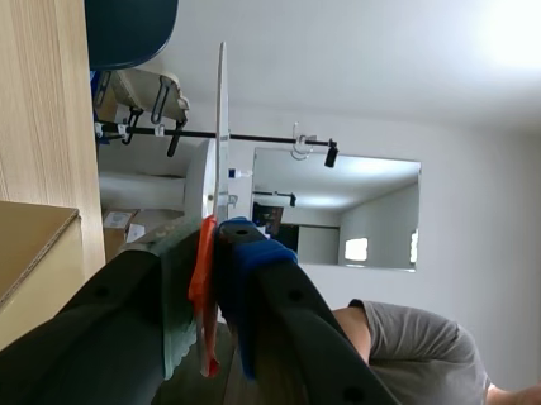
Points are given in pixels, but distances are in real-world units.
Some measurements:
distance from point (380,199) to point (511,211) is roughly 0.69 meters
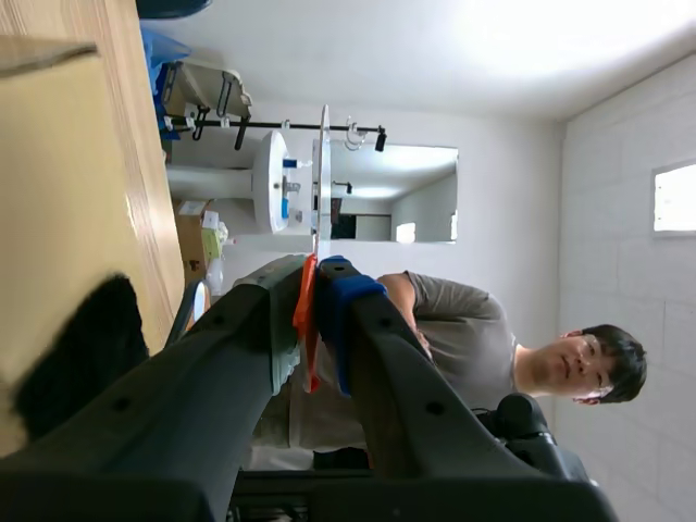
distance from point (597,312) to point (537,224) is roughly 0.61 meters
